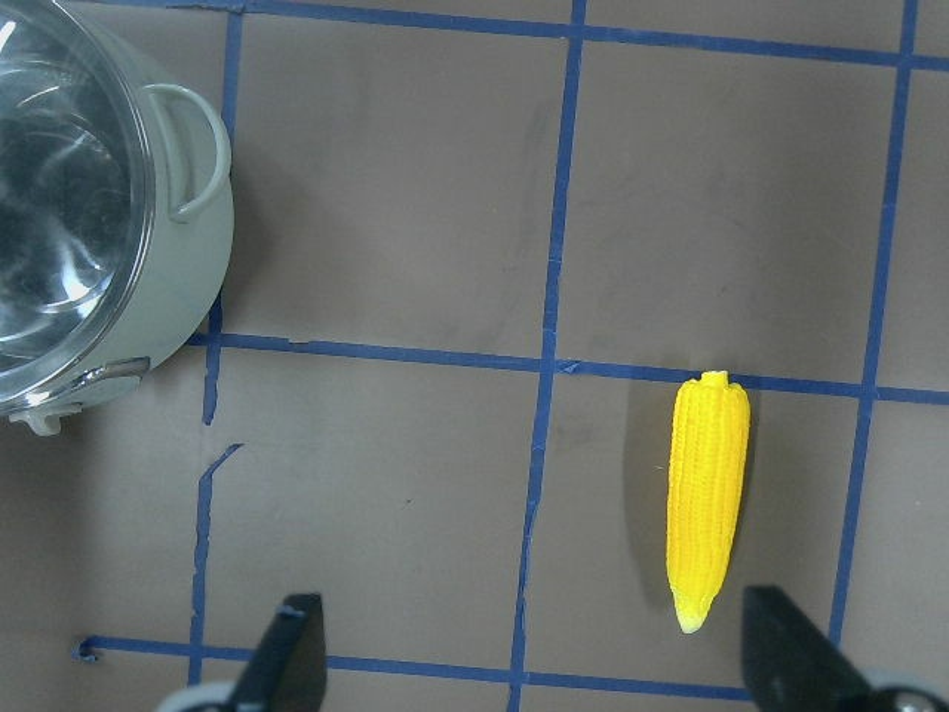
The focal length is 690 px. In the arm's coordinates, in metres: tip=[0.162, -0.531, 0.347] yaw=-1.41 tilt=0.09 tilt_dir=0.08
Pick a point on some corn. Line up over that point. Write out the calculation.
Corn: pixel (713, 411)
Where the gripper would land: (495, 432)
Gap right in the picture ≈ 0.143 m
Gap up in the picture ≈ 0.016 m
Picture right, in the arm's axes = (cos(yaw), sin(yaw)) = (cos(-1.41), sin(-1.41)) = (0.160, -0.987)
Picture up, in the arm's axes = (-sin(yaw), cos(yaw)) = (0.987, 0.160)
Move = gap right · picture right + gap up · picture up = 0.143 · (0.160, -0.987) + 0.016 · (0.987, 0.160) = (0.039, -0.139) m
Target = tip + move = (0.162, -0.531) + (0.039, -0.139) = (0.201, -0.670) m
Length of the move = √(0.039² + (-0.139)²) = 0.144 m
Lined up before moving (within 0.02 m)? 0.144 ≥ 0.02, so no
